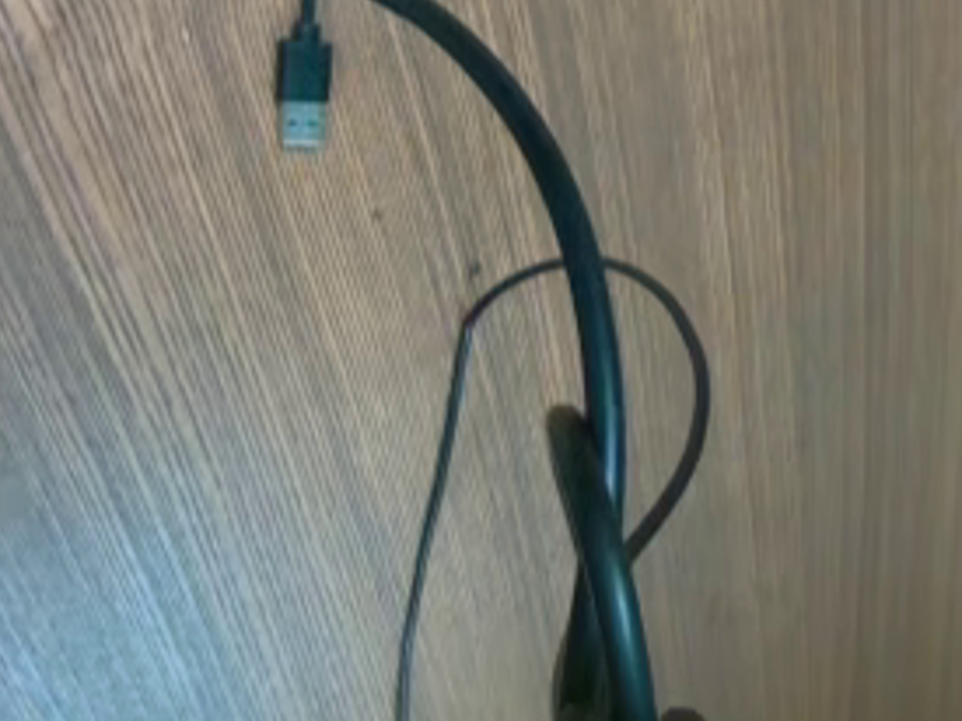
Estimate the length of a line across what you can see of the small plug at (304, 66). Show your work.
True size ≈ 3.6 cm
Edges: (304, 22), (304, 148)
Size in the image = 148 − 22 = 126 px
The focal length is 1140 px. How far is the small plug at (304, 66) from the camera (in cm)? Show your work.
Depth = focal length × true size / size in the image = 1140 × 3.6 / 126 = 32.6 cm
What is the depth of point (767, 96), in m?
0.419
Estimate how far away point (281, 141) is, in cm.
33.0
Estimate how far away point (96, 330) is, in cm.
32.2
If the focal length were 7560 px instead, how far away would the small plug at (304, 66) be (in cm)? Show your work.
Depth = focal length × true size / size in the image = 7560 × 3.6 / 126 = 216.0 cm
